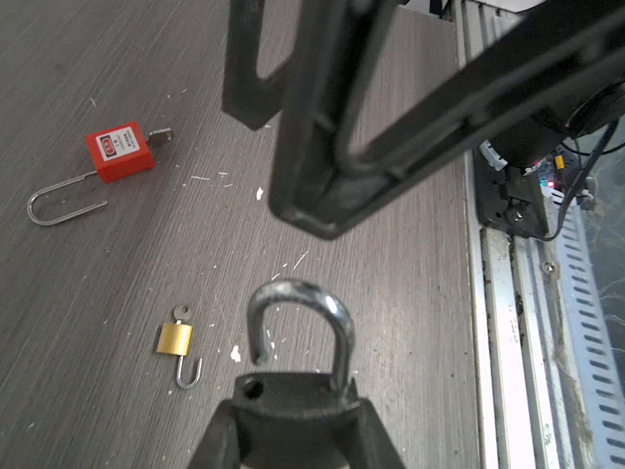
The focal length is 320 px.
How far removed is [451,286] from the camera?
30.6 cm

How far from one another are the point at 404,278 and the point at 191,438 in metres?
0.21

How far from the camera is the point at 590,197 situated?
15.37 inches

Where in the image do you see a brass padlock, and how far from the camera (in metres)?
(174, 339), 0.225 metres

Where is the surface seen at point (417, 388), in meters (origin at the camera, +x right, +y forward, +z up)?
(0.081, 0.258, -0.112)

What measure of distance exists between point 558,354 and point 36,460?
39.5cm

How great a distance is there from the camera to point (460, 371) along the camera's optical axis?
272 mm

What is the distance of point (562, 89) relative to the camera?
5.4cm

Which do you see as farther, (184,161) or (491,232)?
(491,232)

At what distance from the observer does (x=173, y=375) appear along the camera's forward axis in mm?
224

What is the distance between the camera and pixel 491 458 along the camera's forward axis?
0.811 ft

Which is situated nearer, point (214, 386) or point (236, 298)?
point (214, 386)

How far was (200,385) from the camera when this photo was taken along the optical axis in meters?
0.23

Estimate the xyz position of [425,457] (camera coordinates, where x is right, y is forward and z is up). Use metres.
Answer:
(0.080, 0.238, -0.149)

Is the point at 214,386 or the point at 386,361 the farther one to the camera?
the point at 386,361

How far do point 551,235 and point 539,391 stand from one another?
150mm

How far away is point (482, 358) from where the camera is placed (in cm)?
28.1

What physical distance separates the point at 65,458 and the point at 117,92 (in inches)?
11.99
